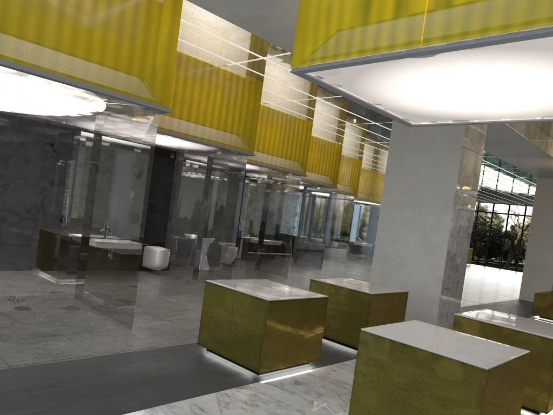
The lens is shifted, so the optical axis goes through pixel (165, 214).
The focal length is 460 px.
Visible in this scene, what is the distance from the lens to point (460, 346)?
16.9 feet

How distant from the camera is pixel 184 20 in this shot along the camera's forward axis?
9.19 metres

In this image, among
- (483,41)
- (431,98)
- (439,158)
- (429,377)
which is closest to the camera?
(483,41)

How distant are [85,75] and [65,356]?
4110 millimetres

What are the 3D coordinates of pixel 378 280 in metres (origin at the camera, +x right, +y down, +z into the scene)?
(5.27, 1.61, 11.34)

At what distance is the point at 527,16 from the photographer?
12.8 feet

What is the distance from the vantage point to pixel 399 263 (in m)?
11.0

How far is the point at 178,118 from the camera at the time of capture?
11.0m

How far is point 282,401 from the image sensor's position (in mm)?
5878

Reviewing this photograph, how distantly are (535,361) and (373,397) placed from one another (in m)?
3.12

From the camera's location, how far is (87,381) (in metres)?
5.71

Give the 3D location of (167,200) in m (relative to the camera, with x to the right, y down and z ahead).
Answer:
(0.09, -0.45, 14.97)

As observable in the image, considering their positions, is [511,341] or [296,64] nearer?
[296,64]

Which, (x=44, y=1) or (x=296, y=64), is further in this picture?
(x=44, y=1)

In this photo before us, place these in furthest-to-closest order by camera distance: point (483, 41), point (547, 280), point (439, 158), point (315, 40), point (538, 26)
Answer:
1. point (547, 280)
2. point (439, 158)
3. point (315, 40)
4. point (483, 41)
5. point (538, 26)

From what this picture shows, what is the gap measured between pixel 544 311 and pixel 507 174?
36.9 ft

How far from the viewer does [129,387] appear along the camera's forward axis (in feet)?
18.7

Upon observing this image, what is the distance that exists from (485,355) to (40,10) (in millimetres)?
6872

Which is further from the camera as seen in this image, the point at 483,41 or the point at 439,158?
the point at 439,158

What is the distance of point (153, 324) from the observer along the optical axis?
8.64 m

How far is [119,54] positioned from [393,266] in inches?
323

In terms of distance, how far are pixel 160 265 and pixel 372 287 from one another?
6.56m

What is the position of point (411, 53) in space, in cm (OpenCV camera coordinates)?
(248, -161, 462)
